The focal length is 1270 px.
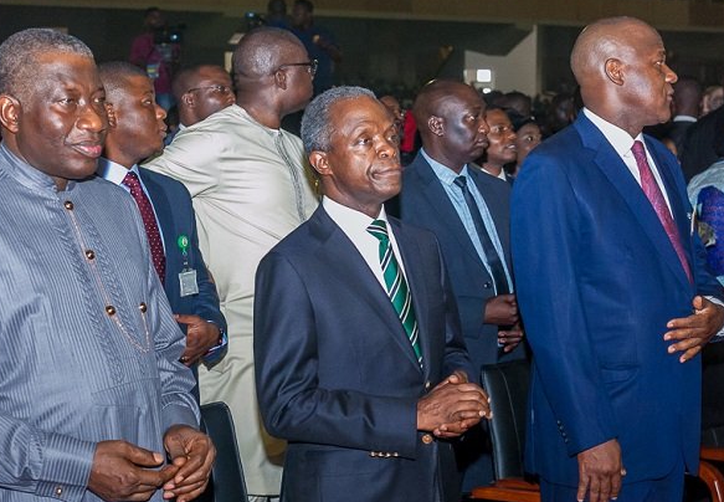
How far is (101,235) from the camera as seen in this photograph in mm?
2393

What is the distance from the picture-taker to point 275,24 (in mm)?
9768

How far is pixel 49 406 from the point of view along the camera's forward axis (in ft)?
7.30

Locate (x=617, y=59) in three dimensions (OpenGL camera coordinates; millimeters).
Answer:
(645, 484, -3235)

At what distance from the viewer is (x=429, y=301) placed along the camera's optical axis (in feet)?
9.49

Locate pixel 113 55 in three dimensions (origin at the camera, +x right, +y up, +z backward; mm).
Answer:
(-4451, 3506, -22683)

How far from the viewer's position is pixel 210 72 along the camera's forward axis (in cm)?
548

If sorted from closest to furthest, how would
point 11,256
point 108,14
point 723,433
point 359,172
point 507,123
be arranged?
point 11,256 < point 359,172 < point 723,433 < point 507,123 < point 108,14

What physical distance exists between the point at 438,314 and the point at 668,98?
87 cm

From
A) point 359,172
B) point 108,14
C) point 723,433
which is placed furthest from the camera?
point 108,14

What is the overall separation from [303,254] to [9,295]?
2.45 feet

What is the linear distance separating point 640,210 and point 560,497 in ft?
2.42

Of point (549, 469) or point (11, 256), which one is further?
point (549, 469)

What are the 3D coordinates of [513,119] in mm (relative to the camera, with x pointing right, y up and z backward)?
(804, 696, -6797)

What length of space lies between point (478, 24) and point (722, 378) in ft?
74.4

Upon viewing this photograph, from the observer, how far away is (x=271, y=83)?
4.22 meters

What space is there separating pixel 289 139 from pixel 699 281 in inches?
57.9

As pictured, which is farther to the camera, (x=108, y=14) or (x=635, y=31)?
(x=108, y=14)

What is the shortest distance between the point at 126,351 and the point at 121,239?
0.78 feet

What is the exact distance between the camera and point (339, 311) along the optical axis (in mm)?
2742

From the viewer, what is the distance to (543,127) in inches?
446

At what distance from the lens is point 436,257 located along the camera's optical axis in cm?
298

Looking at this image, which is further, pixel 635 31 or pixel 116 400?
pixel 635 31
